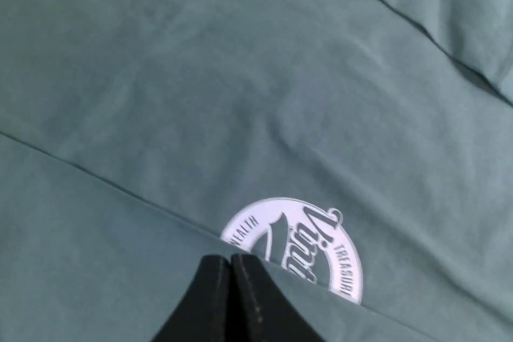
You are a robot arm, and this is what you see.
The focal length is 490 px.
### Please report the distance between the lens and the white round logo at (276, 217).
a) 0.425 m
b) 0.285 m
b

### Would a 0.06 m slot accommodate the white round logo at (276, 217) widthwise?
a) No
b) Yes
b

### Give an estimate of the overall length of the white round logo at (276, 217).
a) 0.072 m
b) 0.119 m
a

